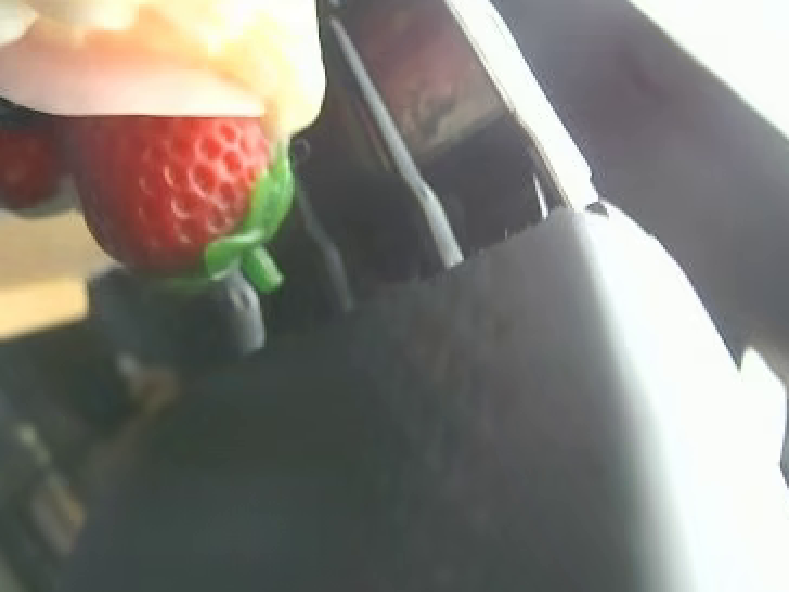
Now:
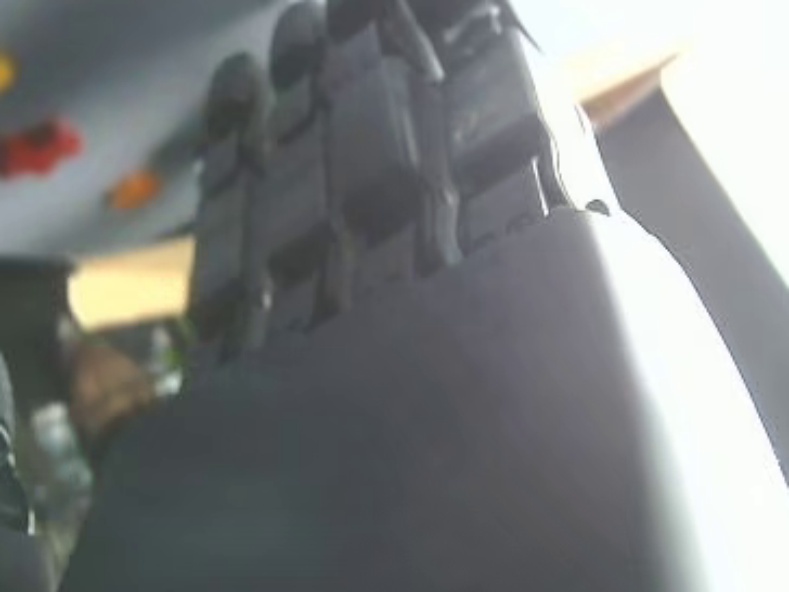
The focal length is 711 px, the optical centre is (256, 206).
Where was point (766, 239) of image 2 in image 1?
[727, 71]
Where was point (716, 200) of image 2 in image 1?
[662, 43]
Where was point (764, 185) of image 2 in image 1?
[707, 11]
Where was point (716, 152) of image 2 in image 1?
out of view
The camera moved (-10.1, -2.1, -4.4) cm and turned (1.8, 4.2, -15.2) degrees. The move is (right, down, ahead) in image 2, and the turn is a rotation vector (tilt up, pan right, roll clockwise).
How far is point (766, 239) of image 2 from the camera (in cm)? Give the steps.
In image 1: (727, 71)
Lens distortion: small
Corrected for the turn = (727, 71) rotated by (-1.8, -4.2, 15.2) degrees = (670, 214)
Parallax in x = 670 - 766 = -96 px
Pixels from centre = 670 - 256 = 414 px
Depth = (focal length * move right - pixels from centre * move ahead) / parallax = (711 * (-10.1) - 414 * (-4.4)) / (-96) = (-7181.1 - (-1821.6)) / (-96) = -5359.5 / (-96) = 55.8 cm
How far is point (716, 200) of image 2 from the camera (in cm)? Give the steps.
In image 1: (662, 43)
Lens distortion: small
Corrected for the turn = (662, 43) rotated by (-1.8, -4.2, 15.2) degrees = (618, 172)
Parallax in x = 618 - 716 = -98 px
Pixels from centre = 618 - 256 = 362 px
Depth = (focal length * move right - pixels from centre * move ahead) / parallax = (711 * (-10.1) - 362 * (-4.4)) / (-98) = (-7181.1 - (-1592.8)) / (-98) = -5588.3 / (-98) = 57.0 cm
